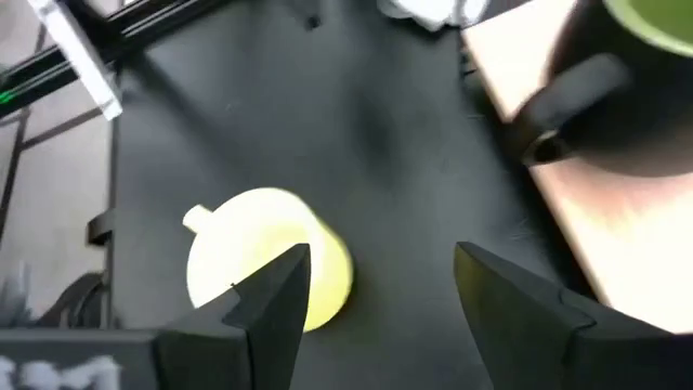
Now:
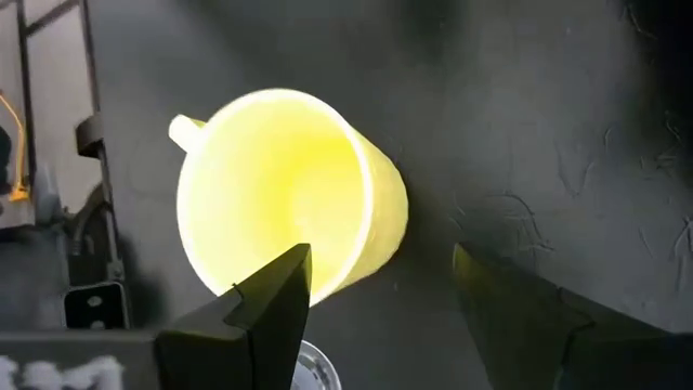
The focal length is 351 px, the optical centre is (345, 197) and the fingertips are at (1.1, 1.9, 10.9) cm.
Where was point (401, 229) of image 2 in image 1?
[347, 286]
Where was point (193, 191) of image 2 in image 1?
[201, 257]
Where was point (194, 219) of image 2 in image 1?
[201, 276]
